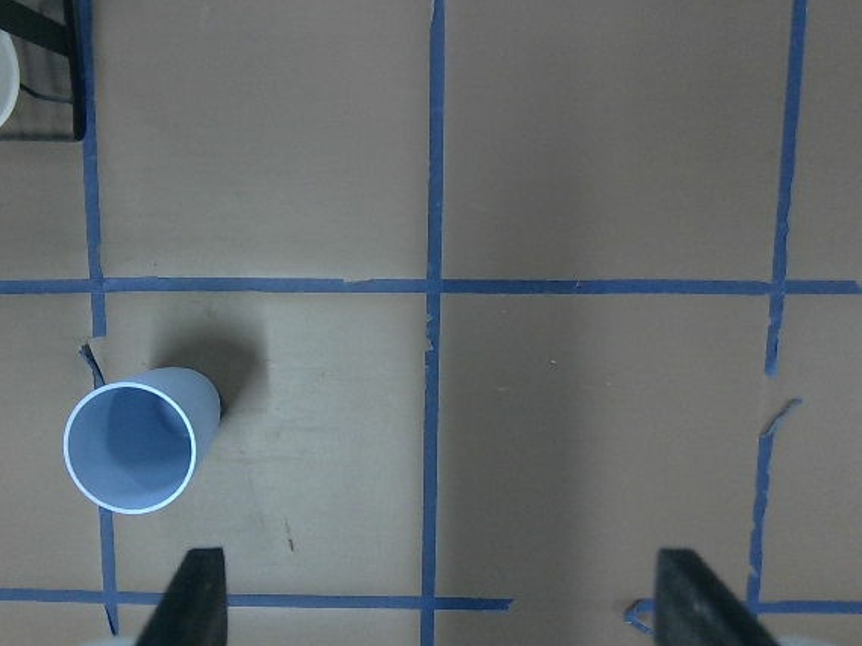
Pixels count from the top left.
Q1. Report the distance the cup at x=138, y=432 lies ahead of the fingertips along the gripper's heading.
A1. ~32.6 cm

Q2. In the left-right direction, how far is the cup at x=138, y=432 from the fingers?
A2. 18.4 cm to the left

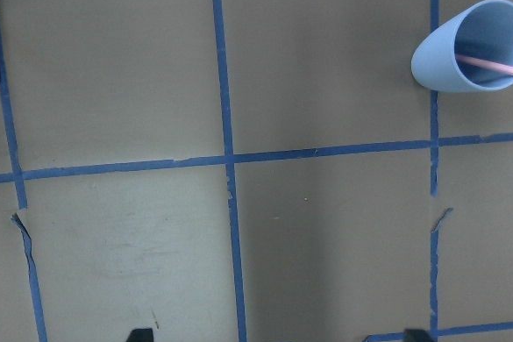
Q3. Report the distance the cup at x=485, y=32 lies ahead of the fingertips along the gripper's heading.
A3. ~26.8 cm

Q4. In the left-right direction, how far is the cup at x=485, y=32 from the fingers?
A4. 22.7 cm to the right

